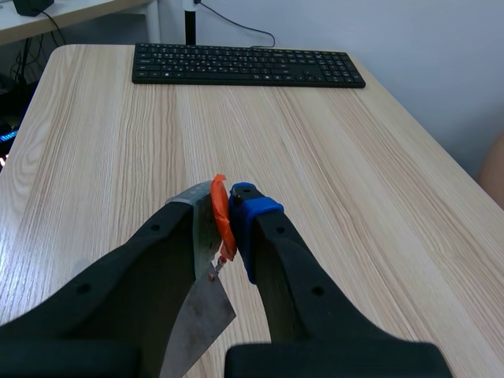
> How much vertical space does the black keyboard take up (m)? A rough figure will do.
It's 0.02 m tall.
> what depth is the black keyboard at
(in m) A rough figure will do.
I'd say 0.52 m.
